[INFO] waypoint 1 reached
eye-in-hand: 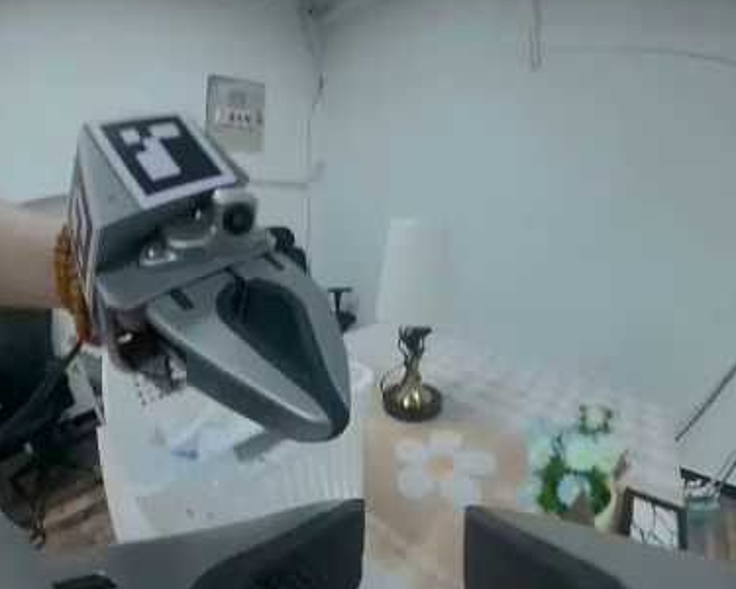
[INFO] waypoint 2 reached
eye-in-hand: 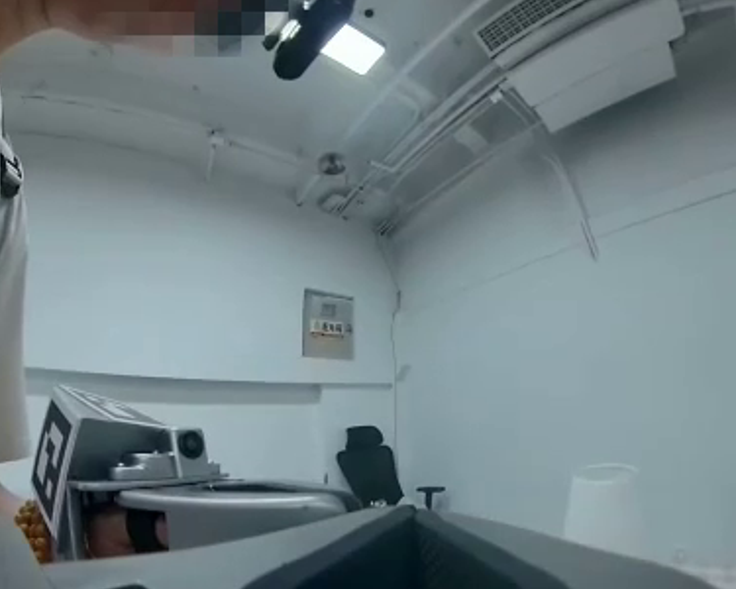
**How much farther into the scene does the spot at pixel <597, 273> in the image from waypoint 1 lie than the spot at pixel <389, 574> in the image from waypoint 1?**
~92.7 cm.

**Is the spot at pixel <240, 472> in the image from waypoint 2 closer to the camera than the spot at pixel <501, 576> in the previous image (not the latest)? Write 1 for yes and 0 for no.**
0

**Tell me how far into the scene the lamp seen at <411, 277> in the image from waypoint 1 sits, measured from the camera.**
~49.7 cm.

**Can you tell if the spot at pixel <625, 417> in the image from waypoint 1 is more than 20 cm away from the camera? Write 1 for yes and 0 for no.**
1

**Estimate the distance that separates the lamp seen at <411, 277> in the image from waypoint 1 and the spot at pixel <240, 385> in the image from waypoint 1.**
~40.5 cm.

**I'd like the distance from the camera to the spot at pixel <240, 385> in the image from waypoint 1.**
~11.8 cm.

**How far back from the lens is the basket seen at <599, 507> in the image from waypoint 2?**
~28.0 cm.

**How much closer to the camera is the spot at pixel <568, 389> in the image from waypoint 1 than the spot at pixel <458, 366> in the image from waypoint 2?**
140.6 cm.

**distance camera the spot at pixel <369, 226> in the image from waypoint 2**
~302.3 cm.

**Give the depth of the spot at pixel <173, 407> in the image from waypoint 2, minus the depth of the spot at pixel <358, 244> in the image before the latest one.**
-66.6 cm.

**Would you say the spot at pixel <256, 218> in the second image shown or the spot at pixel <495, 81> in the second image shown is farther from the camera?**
The spot at pixel <256, 218> in the second image shown.

